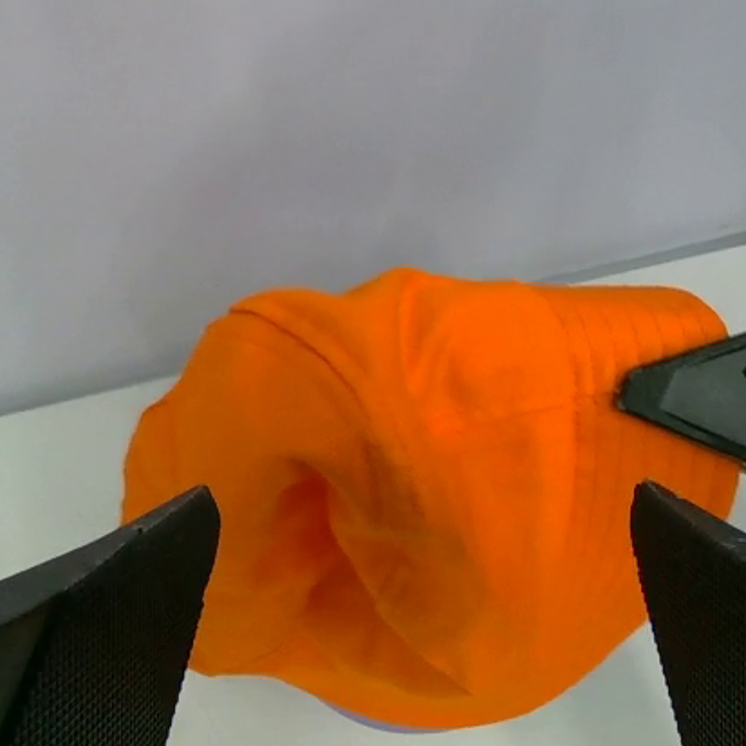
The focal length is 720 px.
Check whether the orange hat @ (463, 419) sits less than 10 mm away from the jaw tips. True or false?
false
